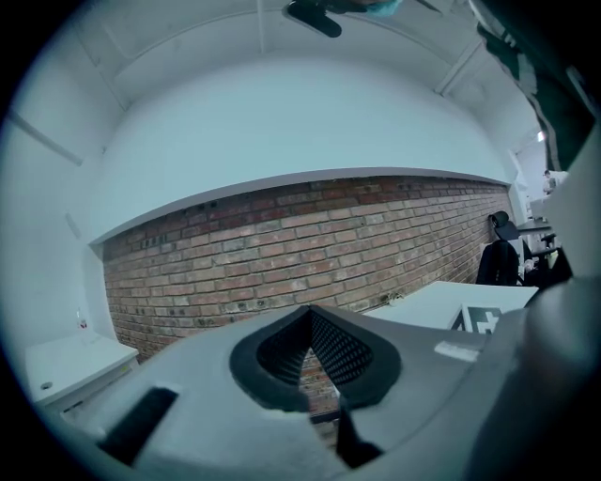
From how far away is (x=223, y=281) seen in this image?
23.66 inches

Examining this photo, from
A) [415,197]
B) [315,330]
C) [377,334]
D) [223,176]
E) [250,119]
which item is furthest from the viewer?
[415,197]

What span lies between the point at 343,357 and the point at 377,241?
2.331 feet

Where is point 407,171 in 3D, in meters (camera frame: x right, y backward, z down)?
(0.581, -0.651, -0.382)

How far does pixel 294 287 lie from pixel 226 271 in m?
0.325

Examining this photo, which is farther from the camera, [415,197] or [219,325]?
[415,197]

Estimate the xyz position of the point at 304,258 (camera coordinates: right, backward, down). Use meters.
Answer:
(0.004, -0.645, 0.091)

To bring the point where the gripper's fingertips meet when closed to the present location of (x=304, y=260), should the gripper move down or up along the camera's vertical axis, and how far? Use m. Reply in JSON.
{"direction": "down", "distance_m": 0.046}

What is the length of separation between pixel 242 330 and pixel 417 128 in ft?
4.338

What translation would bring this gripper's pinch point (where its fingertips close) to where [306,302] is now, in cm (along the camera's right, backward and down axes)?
(0.4, -50.6, 24.0)

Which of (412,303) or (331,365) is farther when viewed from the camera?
(412,303)

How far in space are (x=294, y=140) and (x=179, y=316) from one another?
1054 mm

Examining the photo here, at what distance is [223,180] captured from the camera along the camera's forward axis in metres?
0.522

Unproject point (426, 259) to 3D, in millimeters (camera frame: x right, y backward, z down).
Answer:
(739, -691, 125)

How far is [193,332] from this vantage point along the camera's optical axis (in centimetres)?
54.5

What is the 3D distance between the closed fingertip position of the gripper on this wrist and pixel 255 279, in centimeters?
56.9

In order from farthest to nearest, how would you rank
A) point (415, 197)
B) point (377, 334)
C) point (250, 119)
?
1. point (415, 197)
2. point (250, 119)
3. point (377, 334)

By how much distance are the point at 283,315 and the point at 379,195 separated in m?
0.824

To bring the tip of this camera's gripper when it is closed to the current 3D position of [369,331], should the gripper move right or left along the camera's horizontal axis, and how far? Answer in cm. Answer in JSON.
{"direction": "right", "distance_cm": 2.8}

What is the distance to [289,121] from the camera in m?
0.585

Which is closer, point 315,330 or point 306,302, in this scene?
point 315,330

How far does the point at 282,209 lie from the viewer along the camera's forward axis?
0.670 meters

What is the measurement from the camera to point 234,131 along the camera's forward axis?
0.558 metres

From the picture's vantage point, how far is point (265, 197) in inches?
26.47

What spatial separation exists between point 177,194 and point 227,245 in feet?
1.105

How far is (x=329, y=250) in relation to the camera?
25.94 inches

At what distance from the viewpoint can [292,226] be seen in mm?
662
